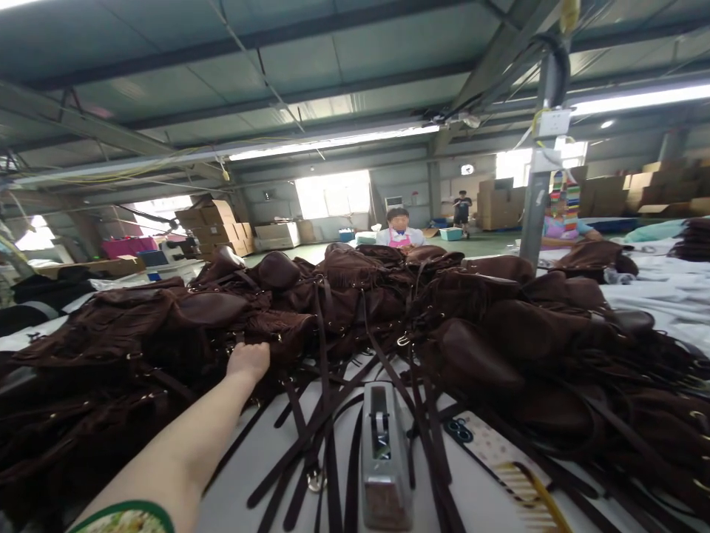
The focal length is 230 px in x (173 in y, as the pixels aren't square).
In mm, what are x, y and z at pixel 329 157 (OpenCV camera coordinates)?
(-595, -3433, 5511)

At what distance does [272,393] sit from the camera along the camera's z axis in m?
0.591

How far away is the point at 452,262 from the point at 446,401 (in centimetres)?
63.7

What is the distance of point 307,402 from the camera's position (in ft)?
1.857

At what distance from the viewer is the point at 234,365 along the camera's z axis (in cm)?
46.5

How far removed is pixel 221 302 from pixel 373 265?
19.75 inches

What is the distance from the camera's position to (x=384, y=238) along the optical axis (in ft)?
6.516

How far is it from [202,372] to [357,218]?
667.2cm

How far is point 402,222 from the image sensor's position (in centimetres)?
186.3

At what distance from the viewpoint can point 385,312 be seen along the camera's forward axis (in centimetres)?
76.1

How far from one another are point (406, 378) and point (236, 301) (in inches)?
21.45

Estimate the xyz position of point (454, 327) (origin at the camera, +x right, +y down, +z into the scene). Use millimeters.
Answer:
(230, 186, 537)

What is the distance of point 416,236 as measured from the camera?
2102 mm

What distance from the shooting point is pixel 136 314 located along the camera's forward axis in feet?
1.709

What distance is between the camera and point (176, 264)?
8.155ft

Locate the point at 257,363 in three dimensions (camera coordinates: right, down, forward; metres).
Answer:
(-0.200, 0.263, 0.475)
